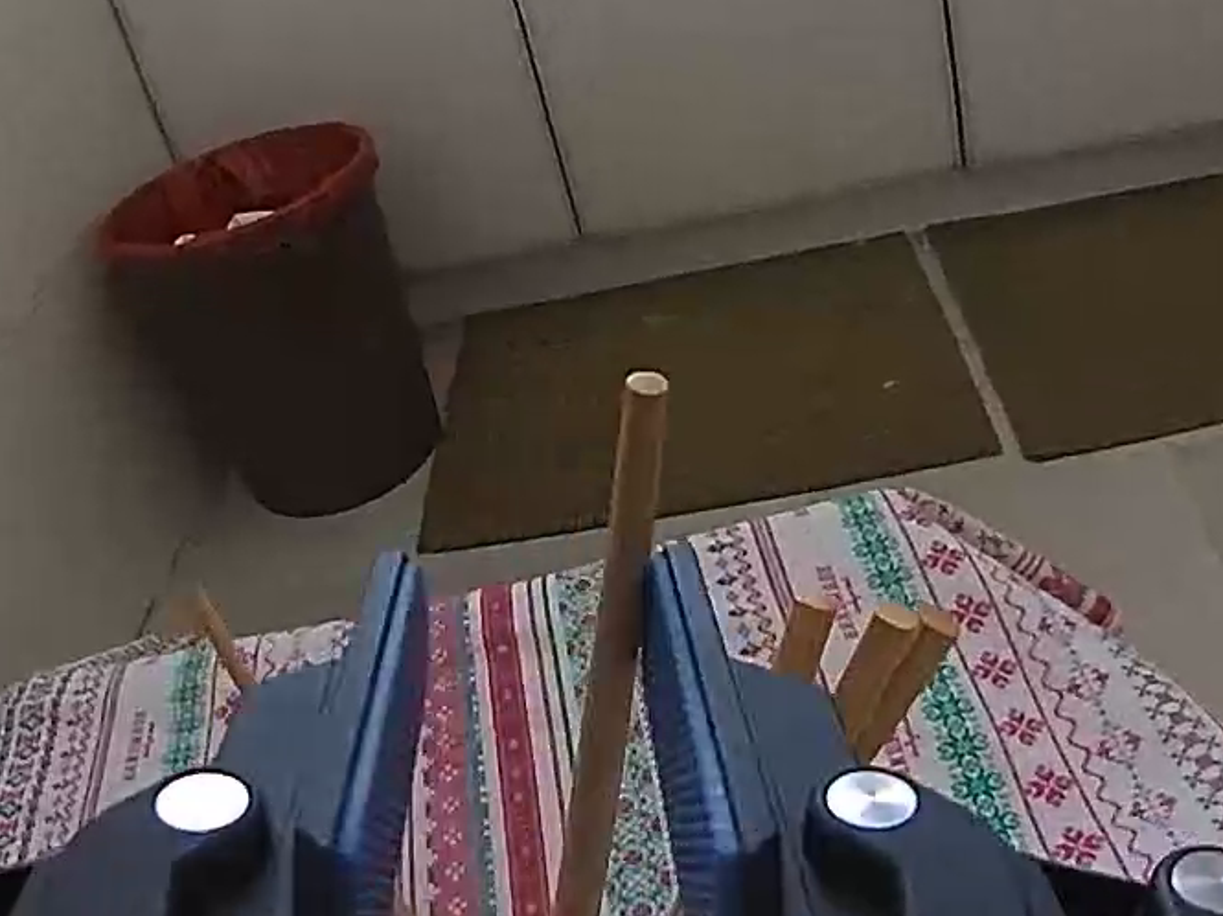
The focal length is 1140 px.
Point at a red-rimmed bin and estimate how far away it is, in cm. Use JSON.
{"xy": [251, 262], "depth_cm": 88.4}
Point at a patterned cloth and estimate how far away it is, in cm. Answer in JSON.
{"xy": [1087, 784], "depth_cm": 33.6}
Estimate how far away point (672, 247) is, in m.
1.181
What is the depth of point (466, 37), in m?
1.067
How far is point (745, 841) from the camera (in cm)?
7.6
